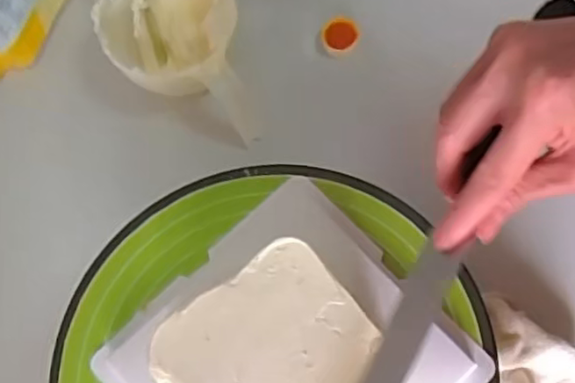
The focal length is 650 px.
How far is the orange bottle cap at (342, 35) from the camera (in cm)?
61.6
